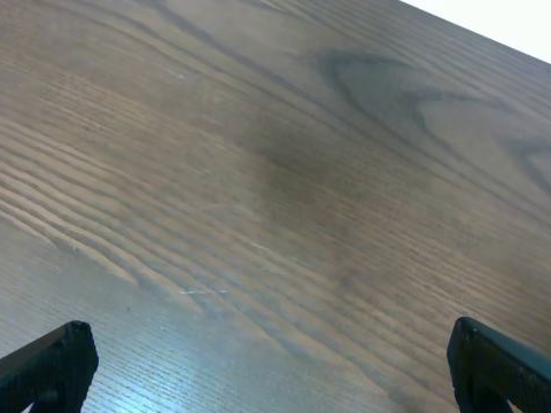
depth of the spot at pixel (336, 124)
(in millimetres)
341 mm
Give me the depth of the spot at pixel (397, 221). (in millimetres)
328 mm
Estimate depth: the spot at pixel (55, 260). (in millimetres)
297 mm
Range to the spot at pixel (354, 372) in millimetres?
300 mm
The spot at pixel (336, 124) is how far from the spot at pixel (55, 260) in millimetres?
268 mm
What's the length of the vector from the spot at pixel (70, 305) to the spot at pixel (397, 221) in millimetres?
281 mm
